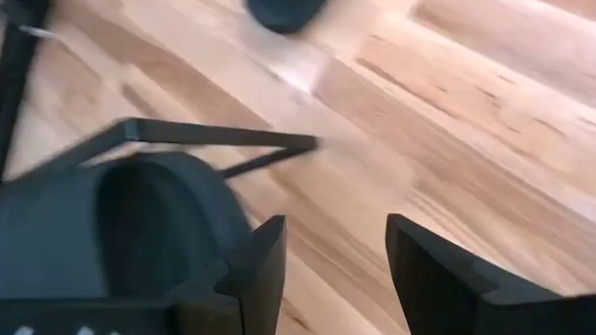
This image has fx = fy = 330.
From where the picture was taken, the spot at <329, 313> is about 0.300m away.
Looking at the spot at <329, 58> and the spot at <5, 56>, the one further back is the spot at <5, 56>.
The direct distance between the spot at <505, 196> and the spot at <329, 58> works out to 0.177m.
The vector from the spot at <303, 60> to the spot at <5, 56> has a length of 0.538m.
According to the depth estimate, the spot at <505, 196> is 0.230m from the camera.
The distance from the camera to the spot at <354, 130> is 0.281m.
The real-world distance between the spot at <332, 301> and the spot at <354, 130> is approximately 0.156m.
